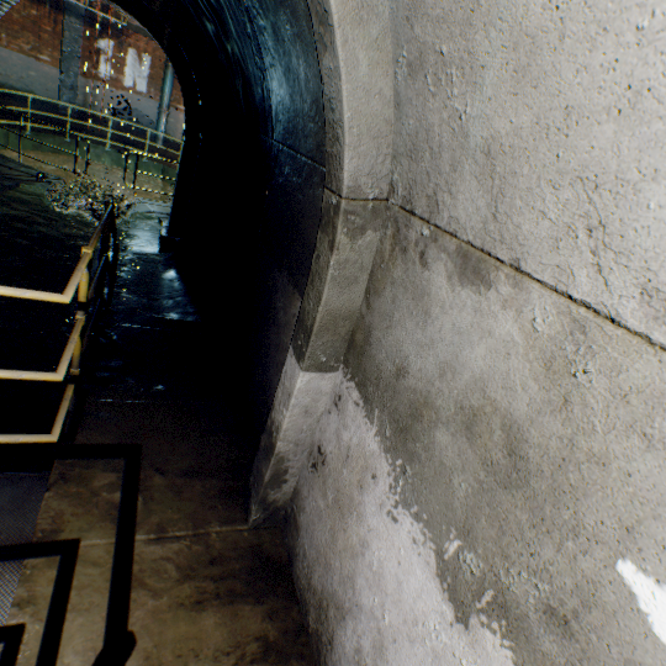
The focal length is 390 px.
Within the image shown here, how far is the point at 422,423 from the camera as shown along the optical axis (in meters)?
1.54

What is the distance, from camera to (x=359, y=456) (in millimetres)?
1950

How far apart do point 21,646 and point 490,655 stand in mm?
1993

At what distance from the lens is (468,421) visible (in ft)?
4.34

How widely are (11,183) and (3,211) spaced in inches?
61.1

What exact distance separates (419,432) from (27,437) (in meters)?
2.33

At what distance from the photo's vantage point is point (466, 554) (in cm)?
130

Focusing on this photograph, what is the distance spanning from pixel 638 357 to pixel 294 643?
7.43 ft

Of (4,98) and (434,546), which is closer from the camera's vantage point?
(434,546)

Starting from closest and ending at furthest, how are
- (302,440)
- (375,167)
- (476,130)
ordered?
(476,130), (375,167), (302,440)

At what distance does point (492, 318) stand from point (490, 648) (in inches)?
38.4

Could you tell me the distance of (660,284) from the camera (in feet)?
2.55

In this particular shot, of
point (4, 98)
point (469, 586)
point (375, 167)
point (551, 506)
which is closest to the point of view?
point (551, 506)

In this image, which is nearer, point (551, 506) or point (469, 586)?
point (551, 506)

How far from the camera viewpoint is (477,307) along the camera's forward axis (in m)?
1.29

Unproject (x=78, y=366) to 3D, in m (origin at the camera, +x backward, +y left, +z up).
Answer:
(-3.01, 1.90, -0.25)

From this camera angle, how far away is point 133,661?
1905 millimetres

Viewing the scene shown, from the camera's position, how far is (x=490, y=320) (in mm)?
1237

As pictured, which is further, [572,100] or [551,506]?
[551,506]

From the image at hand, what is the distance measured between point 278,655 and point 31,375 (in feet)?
6.53

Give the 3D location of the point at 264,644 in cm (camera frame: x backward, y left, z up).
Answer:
(-213, 35, -162)

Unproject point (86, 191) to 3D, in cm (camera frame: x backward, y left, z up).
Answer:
(-1727, 1070, 619)

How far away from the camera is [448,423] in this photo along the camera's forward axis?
1410 mm
